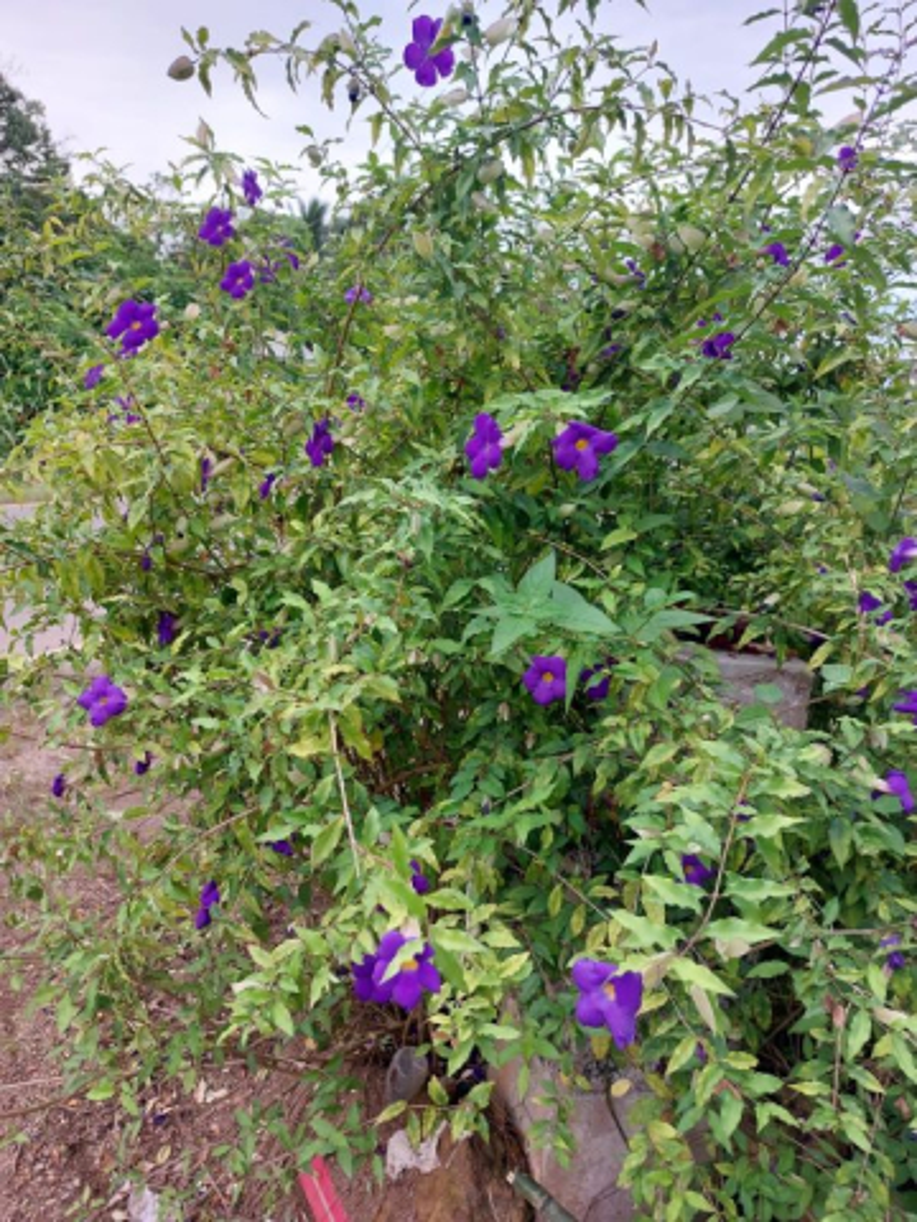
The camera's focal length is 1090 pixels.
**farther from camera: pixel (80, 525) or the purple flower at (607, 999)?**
Pixel (80, 525), I'd say.

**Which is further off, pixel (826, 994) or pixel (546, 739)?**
Pixel (546, 739) is further.

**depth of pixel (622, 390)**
Roughly 934 mm from the viewpoint.

